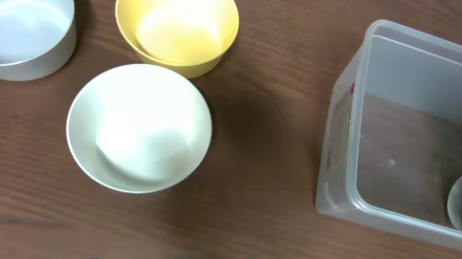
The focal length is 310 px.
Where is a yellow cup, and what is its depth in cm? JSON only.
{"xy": [177, 27], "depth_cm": 35.1}
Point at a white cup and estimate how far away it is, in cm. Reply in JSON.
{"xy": [139, 124], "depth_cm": 30.9}
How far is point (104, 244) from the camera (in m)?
0.279
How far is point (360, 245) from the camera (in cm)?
32.8
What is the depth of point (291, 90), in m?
0.361
